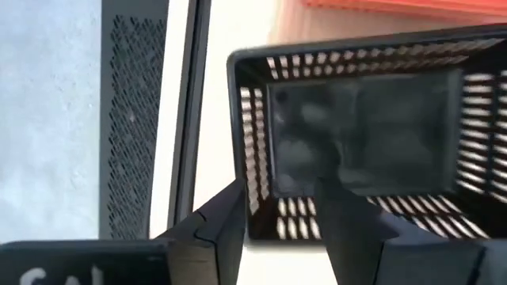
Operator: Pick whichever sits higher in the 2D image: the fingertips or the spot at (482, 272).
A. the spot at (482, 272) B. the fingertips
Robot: B.
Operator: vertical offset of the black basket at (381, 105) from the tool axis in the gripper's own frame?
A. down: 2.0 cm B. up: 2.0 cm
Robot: B.
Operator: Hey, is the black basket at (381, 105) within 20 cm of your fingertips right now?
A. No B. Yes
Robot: B.
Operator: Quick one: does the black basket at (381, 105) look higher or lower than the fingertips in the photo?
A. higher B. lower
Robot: A.
